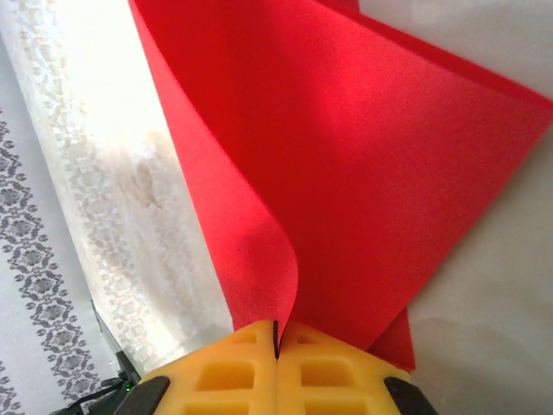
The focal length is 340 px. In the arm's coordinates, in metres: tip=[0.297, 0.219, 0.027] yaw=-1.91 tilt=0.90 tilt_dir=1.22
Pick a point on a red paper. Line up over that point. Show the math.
Red paper: at (344, 147)
Going straight down, the gripper lands at: (322, 312)
Error right in the picture: about 0.009 m
Error up in the picture: about 0.054 m
Picture right, in the arm's axes = (cos(yaw), sin(yaw)) = (cos(-1.91), sin(-1.91)) = (-0.333, -0.943)
Picture up, in the arm's axes = (-sin(yaw), cos(yaw)) = (0.943, -0.333)
Move = error right * picture right + error up * picture up = 0.009 * (-0.333, -0.943) + 0.054 * (0.943, -0.333) = (0.048, -0.026) m
Goal = tip + move = (0.297, 0.219) + (0.048, -0.026) = (0.345, 0.193) m
Length of the move = sqrt(0.048^2 + (-0.026)^2) = 0.055 m
Lined up already (within 0.02 m)? 0.055 >= 0.02, so no
